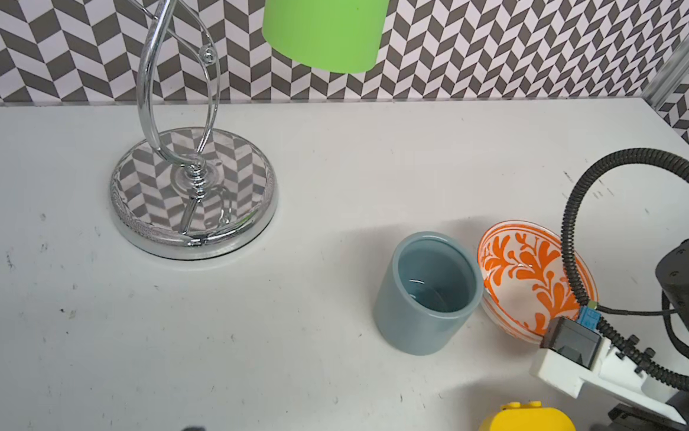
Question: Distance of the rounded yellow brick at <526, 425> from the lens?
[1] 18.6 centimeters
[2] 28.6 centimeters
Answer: [2] 28.6 centimeters

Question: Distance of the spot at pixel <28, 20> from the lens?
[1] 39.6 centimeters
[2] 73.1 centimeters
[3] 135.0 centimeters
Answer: [1] 39.6 centimeters

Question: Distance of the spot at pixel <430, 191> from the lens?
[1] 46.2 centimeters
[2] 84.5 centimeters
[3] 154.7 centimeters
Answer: [1] 46.2 centimeters

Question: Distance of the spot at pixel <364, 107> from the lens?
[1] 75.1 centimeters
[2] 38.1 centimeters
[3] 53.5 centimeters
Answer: [3] 53.5 centimeters

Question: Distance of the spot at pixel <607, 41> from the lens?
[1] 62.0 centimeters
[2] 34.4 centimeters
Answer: [1] 62.0 centimeters

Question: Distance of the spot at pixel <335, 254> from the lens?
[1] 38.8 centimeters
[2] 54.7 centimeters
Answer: [1] 38.8 centimeters

